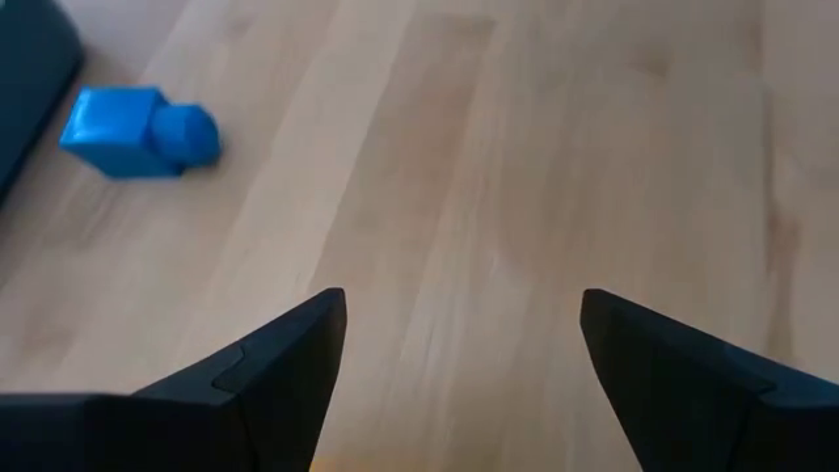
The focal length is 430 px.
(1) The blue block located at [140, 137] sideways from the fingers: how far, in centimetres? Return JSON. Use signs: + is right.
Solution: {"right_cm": -13.5}
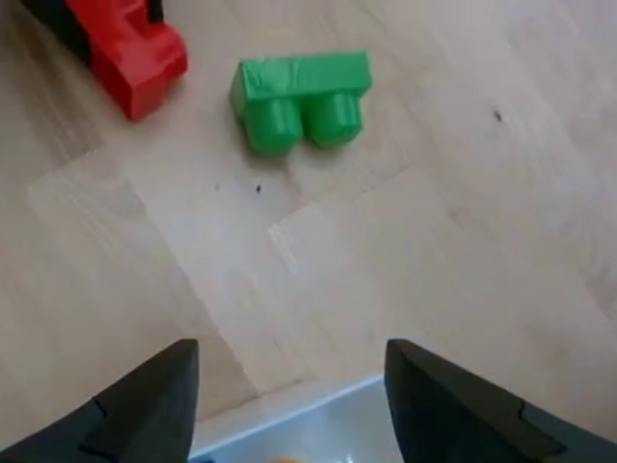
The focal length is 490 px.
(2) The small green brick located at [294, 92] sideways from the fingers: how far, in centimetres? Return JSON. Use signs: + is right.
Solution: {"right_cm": 1.2}
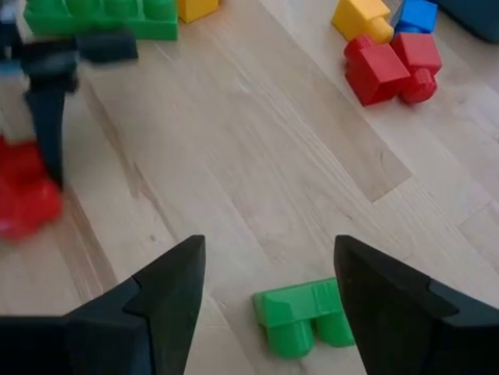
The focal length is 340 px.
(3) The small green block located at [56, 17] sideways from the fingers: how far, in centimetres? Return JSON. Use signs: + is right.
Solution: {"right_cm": -16.3}
